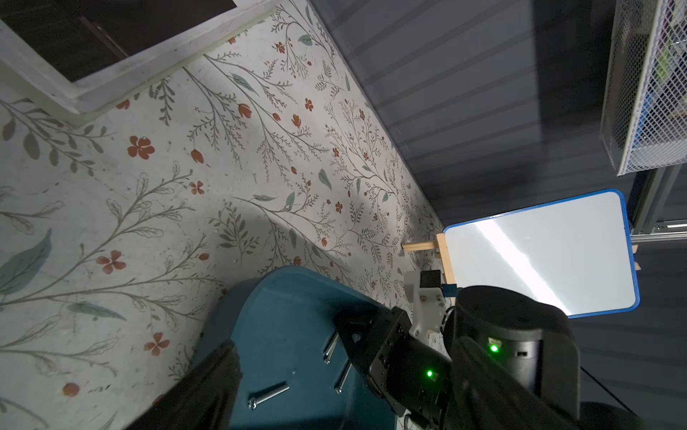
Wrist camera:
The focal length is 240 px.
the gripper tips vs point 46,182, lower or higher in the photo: lower
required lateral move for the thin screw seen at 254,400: left
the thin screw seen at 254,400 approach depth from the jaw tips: 2.2 in
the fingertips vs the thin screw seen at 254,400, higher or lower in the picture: higher
